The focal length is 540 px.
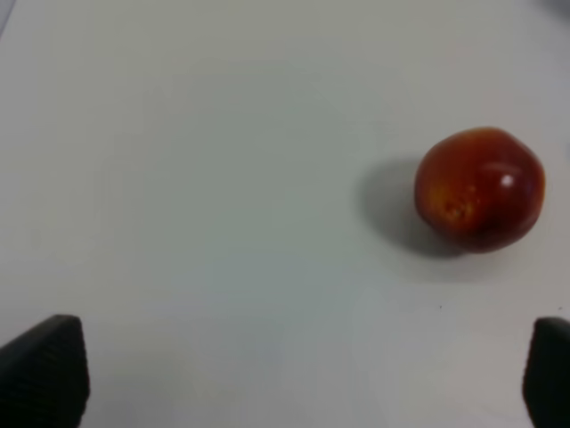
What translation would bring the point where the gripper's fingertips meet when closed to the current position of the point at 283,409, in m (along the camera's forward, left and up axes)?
(0.189, 0.007, -0.081)

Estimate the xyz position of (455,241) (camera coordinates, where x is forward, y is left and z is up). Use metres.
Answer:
(0.329, -0.100, -0.014)

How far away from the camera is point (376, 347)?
0.330m

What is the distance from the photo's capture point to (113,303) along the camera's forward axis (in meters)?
0.343

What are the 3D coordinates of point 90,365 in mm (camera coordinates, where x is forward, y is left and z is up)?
(325, 119, -88)

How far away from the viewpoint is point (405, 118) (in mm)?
411

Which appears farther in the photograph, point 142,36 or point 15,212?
point 142,36

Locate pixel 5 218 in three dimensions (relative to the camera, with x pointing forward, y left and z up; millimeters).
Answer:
(372, 194, -1)

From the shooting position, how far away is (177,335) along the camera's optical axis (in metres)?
0.334

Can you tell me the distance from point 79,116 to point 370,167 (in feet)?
0.730

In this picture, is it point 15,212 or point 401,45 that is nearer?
point 15,212

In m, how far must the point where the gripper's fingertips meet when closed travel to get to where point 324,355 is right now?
0.211

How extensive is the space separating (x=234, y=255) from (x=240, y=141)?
9.3 cm

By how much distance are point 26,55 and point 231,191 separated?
21.5cm

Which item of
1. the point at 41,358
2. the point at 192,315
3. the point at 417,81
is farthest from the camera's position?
the point at 417,81

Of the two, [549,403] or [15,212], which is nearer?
[549,403]

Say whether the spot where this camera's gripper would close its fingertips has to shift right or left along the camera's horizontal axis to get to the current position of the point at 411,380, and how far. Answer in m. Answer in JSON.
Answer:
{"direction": "right", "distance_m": 0.068}

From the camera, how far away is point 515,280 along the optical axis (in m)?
0.349

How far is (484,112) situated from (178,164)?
0.232 m

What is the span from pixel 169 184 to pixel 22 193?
10.2 cm

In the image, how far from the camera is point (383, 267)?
35.4 centimetres

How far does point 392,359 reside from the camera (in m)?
0.326

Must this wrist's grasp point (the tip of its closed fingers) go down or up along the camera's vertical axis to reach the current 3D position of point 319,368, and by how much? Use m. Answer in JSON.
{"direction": "down", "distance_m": 0.060}

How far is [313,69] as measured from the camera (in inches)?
17.14

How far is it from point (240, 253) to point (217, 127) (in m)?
0.106

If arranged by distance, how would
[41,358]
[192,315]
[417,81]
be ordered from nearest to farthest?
[41,358]
[192,315]
[417,81]

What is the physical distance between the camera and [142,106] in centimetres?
41.8
